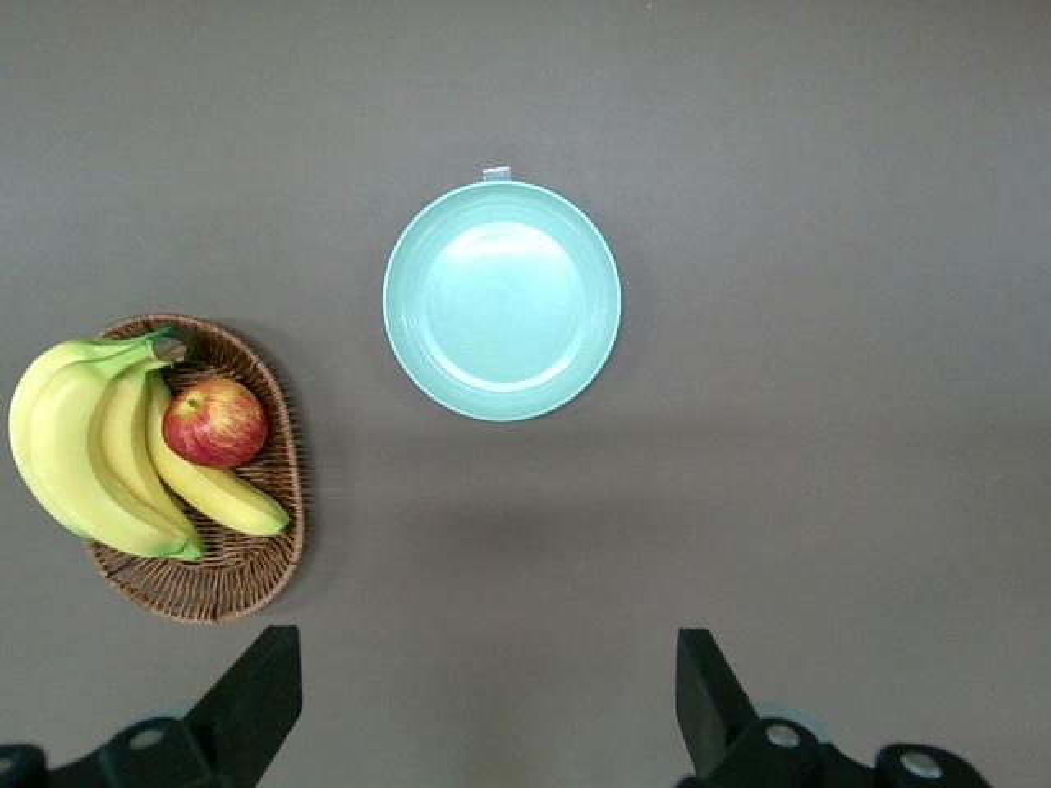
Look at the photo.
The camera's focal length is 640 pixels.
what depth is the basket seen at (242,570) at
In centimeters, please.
Somewhere near 58 cm.
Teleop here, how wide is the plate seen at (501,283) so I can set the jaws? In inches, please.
Around 8 in across.
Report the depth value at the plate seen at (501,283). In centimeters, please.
54 cm.
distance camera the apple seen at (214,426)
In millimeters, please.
It's roughly 504 mm from the lens.
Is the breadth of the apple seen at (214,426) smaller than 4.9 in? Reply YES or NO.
YES
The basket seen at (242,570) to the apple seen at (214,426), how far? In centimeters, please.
It's about 16 cm.
